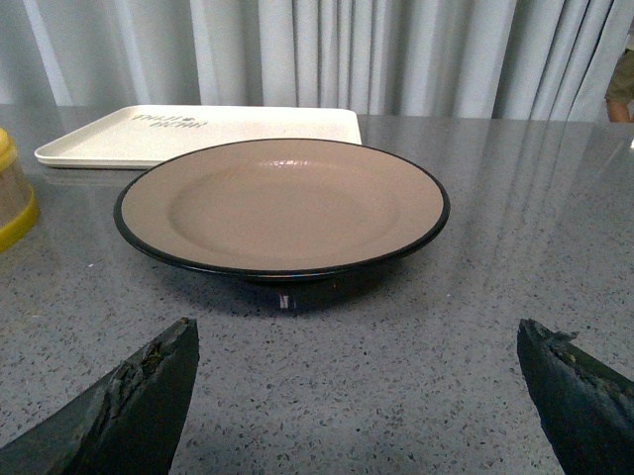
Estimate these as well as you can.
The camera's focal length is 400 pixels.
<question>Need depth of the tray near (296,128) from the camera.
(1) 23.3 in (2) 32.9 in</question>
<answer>1</answer>
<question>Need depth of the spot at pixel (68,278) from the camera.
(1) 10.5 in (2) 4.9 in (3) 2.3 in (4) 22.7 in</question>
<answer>1</answer>
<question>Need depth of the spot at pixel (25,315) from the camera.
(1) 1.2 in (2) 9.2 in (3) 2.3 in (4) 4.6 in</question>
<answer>2</answer>
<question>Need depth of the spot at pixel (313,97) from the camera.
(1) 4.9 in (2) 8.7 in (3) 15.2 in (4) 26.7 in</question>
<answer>4</answer>
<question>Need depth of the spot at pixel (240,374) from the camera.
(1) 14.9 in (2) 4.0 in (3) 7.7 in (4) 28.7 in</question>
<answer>3</answer>
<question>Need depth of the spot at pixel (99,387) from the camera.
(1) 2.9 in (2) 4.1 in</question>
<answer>1</answer>
